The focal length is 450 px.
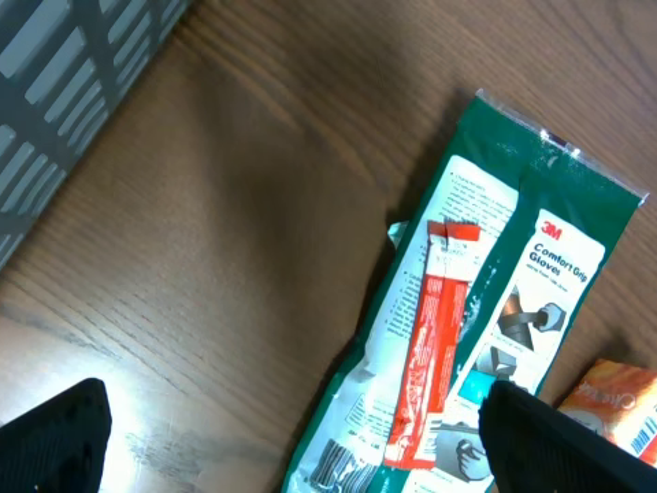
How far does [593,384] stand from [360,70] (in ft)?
0.914

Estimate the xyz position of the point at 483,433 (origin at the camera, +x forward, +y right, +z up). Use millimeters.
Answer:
(99, 33, -40)

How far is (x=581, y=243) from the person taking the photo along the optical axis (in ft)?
0.984

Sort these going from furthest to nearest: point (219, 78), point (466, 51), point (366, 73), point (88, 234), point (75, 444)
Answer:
point (466, 51) > point (366, 73) > point (219, 78) > point (88, 234) > point (75, 444)

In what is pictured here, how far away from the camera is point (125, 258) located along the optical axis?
25.7 centimetres

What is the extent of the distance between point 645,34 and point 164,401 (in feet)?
1.515

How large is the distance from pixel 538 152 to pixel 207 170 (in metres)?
0.207

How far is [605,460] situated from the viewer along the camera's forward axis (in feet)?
0.213

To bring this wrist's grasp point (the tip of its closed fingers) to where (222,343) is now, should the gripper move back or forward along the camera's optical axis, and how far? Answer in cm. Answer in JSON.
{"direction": "forward", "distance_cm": 17.7}

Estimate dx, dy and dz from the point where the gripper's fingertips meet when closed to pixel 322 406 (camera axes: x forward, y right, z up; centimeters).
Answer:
(18.4, 0.4, -6.6)

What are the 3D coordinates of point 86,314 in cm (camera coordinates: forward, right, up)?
(24.9, -14.2, -4.0)

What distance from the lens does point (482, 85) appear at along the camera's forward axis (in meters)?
0.335

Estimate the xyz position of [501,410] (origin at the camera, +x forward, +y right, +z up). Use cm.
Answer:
(9.0, 3.4, -3.2)

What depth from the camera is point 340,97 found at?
0.990ft

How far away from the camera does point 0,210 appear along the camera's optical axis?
169 mm

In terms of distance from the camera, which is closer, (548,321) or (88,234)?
(88,234)

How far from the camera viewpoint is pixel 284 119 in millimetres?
289

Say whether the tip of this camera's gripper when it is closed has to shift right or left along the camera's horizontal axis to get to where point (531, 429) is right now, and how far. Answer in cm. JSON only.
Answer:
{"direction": "right", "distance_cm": 4.4}

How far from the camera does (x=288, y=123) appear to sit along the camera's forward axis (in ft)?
0.952

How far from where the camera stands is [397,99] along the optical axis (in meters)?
0.314

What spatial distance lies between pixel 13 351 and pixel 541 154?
0.337 meters

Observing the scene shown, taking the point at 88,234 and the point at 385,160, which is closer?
the point at 88,234

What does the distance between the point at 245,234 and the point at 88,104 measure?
0.117 meters

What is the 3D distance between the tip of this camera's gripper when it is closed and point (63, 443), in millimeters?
43

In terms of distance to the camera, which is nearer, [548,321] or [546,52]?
[548,321]

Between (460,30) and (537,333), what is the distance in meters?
0.219

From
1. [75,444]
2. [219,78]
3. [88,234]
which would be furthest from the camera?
[219,78]
